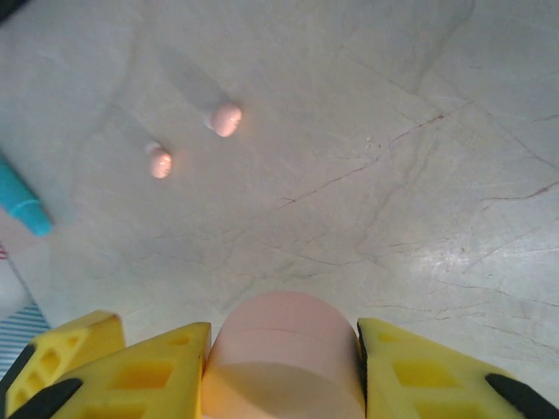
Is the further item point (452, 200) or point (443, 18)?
point (452, 200)

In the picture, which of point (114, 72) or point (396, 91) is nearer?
point (396, 91)

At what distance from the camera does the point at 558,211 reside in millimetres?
149

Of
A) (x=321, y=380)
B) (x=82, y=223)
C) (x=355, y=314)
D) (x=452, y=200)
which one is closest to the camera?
(x=321, y=380)

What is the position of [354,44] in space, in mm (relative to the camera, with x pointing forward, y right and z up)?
(164, 38, 80)

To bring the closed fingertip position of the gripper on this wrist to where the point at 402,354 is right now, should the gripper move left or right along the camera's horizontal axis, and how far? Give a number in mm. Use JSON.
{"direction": "right", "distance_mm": 25}

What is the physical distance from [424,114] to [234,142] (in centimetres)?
11.5

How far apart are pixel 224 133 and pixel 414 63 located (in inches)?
4.39

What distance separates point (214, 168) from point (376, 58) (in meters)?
0.127

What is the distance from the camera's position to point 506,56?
138 mm

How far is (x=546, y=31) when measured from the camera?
0.424ft

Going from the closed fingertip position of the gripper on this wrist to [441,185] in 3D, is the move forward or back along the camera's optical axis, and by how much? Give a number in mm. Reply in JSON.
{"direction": "forward", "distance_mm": 77}

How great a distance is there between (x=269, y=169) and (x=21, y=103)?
0.938ft

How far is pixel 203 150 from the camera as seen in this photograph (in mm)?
239

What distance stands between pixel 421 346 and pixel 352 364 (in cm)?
1.5

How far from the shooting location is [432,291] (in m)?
0.194

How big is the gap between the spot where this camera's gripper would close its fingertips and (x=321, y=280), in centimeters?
14.2

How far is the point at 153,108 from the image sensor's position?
9.78 inches

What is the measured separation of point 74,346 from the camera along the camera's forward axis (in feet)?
0.492

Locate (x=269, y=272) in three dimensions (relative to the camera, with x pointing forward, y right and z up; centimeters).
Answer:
(25.3, -0.4, -4.6)

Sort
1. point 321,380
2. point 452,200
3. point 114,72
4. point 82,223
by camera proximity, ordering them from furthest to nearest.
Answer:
point 82,223 → point 114,72 → point 452,200 → point 321,380

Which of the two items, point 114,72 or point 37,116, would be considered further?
point 37,116

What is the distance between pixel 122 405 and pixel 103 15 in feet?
0.870

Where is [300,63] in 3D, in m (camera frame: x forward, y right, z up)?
(0.181, 0.013, 0.078)

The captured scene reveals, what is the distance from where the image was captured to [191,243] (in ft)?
0.937

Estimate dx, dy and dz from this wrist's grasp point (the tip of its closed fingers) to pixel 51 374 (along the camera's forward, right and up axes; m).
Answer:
(0.059, -0.101, -0.038)

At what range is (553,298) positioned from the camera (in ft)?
0.538
